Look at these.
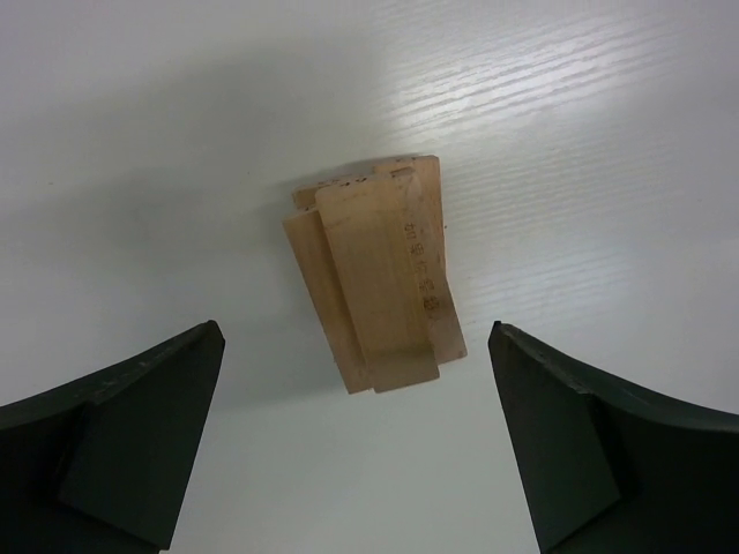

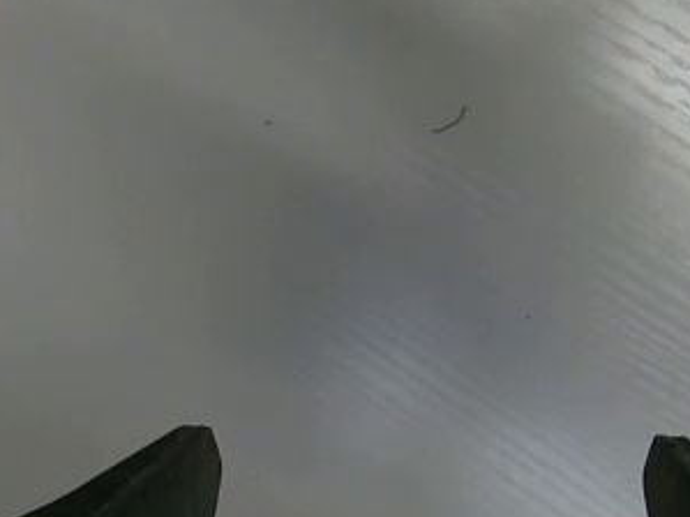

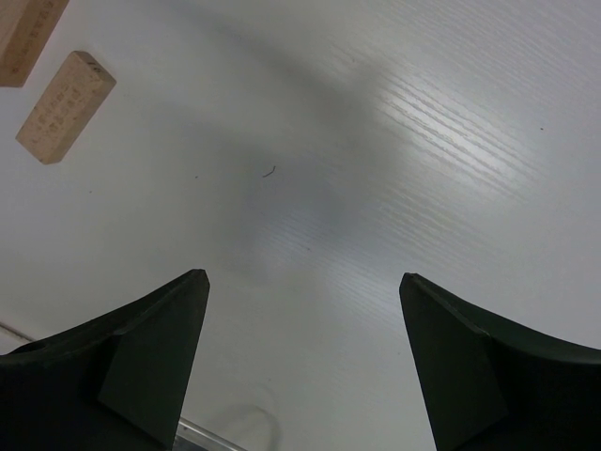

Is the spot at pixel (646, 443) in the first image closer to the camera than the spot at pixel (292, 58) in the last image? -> Yes.
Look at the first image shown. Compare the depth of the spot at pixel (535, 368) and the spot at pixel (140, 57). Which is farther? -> The spot at pixel (140, 57).
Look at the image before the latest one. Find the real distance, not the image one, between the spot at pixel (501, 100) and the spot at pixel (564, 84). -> 1.7 cm.
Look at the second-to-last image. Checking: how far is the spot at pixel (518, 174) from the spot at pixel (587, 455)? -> 8.4 cm.
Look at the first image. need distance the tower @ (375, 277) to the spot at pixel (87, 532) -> 10.6 cm.
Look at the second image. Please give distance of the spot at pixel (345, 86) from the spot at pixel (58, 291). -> 10.7 cm.
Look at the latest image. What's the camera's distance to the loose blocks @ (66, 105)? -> 22.7 cm.
